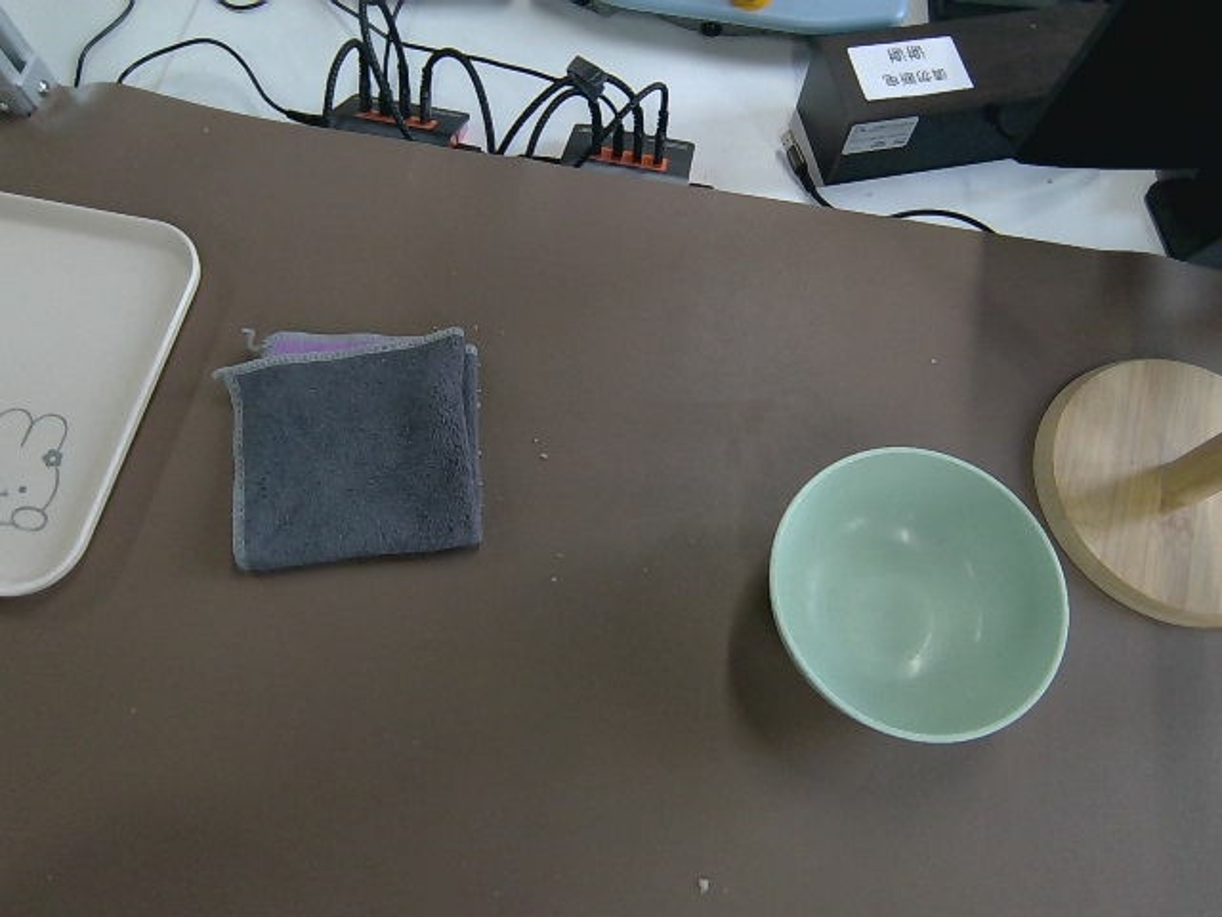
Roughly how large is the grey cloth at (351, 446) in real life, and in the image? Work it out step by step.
Actual span ≈ 12.4 cm
Opposite edges: (235, 459), (476, 433)
Span in pixels = √((476 - 235)² + (459 - 433)²) = 242 px
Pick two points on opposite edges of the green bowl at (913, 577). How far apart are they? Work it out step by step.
Actual span ≈ 13.4 cm
Opposite edges: (807, 483), (1030, 706)
Span in pixels = √((1030 - 807)² + (706 - 483)²) = 315 px
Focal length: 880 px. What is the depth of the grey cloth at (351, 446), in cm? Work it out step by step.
Distance from the camera = focal length · actual span / span in pixels = 880 · 12.4 / 242 = 45.1 cm
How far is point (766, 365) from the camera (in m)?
0.498
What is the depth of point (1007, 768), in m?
0.423
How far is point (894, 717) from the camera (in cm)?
39.1
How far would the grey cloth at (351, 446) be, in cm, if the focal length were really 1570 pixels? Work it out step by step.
Distance from the camera = focal length · actual span / span in pixels = 1570 · 12.4 / 242 = 80.4 cm
